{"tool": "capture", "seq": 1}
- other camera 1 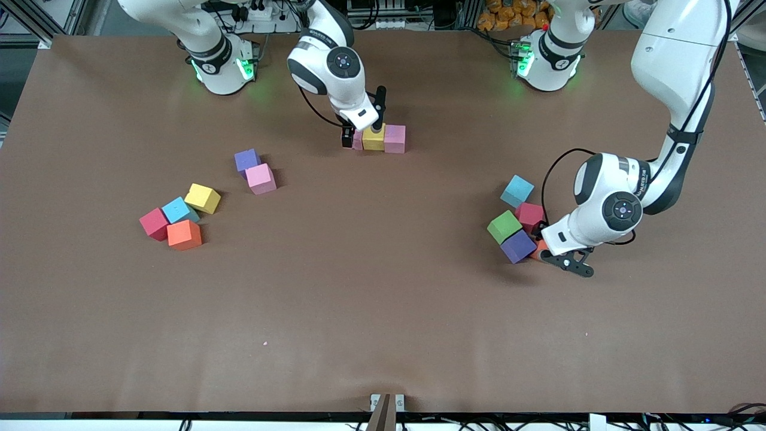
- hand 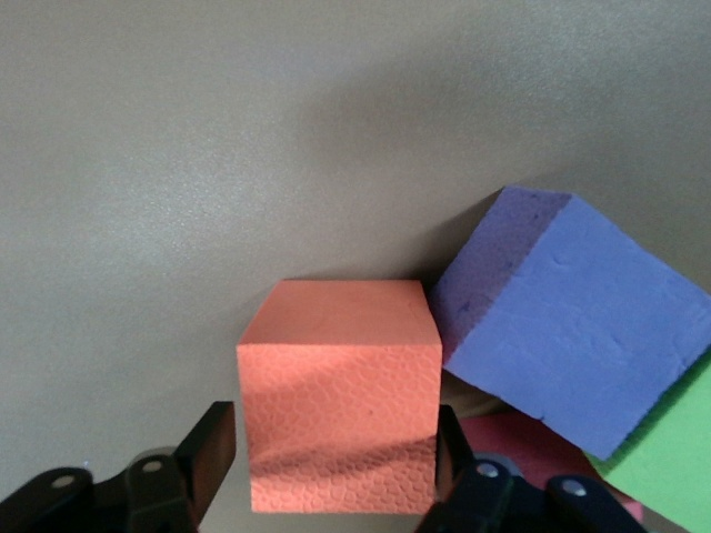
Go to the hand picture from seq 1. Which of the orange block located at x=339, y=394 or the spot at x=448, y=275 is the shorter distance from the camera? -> the orange block located at x=339, y=394
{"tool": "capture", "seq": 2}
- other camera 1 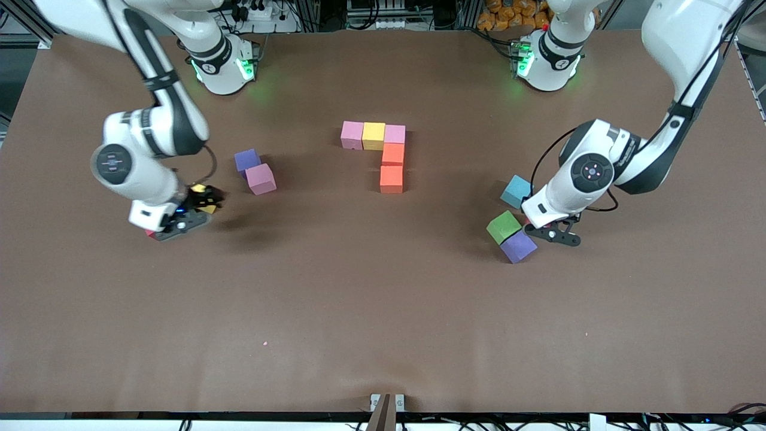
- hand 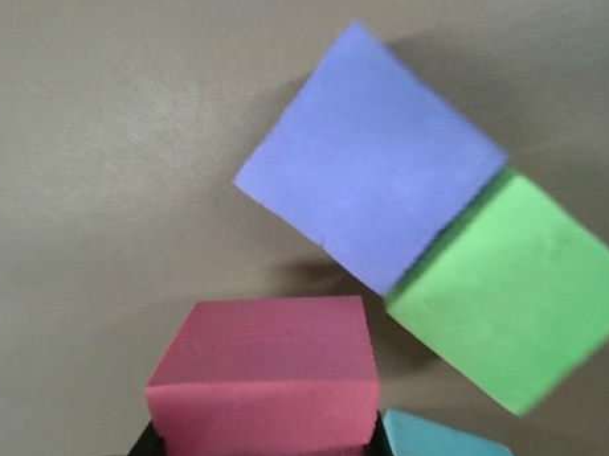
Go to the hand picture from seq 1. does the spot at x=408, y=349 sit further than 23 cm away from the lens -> no
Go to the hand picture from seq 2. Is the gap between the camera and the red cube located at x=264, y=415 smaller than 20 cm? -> yes
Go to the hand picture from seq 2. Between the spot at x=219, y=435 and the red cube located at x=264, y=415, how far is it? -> around 1.3 cm
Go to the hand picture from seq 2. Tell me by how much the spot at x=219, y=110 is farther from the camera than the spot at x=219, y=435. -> around 8.9 cm
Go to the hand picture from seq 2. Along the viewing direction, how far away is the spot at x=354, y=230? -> around 16.3 cm
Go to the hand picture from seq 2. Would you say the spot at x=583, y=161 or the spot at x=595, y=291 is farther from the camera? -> the spot at x=583, y=161
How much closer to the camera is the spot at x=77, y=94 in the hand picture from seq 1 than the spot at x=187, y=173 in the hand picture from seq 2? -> 6.1 cm
